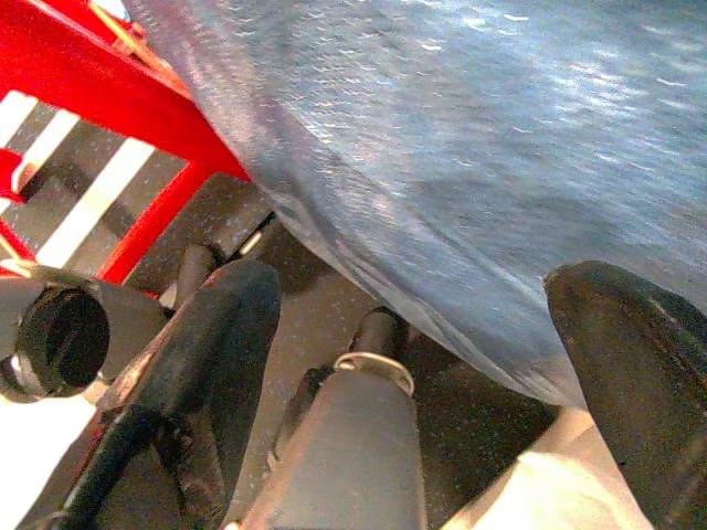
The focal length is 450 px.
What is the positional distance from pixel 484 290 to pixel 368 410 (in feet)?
0.320

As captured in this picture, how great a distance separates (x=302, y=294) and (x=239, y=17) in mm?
581

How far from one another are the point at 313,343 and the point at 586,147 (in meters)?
0.648

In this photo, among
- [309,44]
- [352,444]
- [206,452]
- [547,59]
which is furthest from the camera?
[352,444]

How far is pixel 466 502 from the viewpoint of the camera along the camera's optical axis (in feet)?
2.204

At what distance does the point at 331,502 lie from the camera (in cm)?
15.2

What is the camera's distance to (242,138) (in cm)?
29.6

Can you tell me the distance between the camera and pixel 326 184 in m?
0.214

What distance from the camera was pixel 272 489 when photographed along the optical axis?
0.160 metres

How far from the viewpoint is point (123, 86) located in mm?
445

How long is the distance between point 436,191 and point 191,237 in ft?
2.240

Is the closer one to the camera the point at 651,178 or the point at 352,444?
the point at 651,178

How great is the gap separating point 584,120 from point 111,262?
65.6 centimetres

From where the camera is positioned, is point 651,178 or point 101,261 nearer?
point 651,178

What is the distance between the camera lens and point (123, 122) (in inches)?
18.73

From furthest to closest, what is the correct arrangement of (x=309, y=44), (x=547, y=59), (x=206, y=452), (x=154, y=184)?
(x=154, y=184) → (x=309, y=44) → (x=547, y=59) → (x=206, y=452)

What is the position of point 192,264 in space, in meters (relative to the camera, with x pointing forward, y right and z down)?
(0.718, -0.258, 0.008)

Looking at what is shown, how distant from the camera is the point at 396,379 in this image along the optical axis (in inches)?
12.41

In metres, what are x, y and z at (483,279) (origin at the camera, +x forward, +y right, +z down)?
(0.165, 0.048, 0.008)

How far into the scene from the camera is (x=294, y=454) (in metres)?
0.178

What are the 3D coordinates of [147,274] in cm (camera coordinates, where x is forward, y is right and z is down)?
(76.9, -35.5, 2.6)

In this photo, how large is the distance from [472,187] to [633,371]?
6.4 cm

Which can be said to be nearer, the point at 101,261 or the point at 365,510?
the point at 365,510
